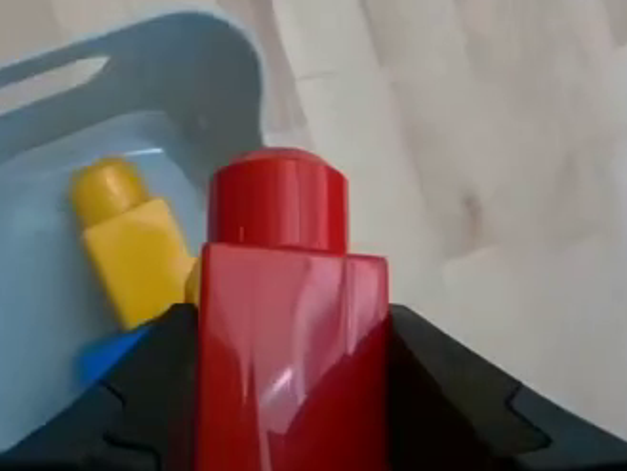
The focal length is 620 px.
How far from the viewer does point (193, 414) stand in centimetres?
8.1

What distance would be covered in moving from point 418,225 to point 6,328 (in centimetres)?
18.4

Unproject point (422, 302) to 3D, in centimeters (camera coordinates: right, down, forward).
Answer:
(4.8, 3.0, 29.1)

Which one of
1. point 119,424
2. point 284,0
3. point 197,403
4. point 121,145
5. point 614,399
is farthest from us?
point 614,399

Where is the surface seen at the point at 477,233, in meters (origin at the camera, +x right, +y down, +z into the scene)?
(0.077, -0.001, 0.306)

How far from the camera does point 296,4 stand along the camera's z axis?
28.1cm

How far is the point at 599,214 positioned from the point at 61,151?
0.268m

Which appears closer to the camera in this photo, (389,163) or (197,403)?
(197,403)

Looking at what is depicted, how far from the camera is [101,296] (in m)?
0.232

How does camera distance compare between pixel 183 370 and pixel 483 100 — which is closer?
pixel 183 370

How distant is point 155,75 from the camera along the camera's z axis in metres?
0.216

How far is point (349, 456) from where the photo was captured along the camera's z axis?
0.091 metres

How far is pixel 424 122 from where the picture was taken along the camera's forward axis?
0.301 meters

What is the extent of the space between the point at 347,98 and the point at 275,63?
1.48 inches

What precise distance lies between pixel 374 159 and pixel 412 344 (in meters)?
0.207

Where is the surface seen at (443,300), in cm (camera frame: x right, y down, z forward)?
(5.8, 3.0, 29.5)

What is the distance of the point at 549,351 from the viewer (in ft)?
1.035

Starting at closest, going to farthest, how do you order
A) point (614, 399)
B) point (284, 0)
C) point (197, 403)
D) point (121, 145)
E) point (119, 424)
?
point (119, 424), point (197, 403), point (121, 145), point (284, 0), point (614, 399)

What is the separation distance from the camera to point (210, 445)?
0.085m

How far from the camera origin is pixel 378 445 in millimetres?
93

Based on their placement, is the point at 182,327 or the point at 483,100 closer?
the point at 182,327

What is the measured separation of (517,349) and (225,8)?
210mm

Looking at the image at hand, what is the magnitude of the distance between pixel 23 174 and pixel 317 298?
0.175 metres
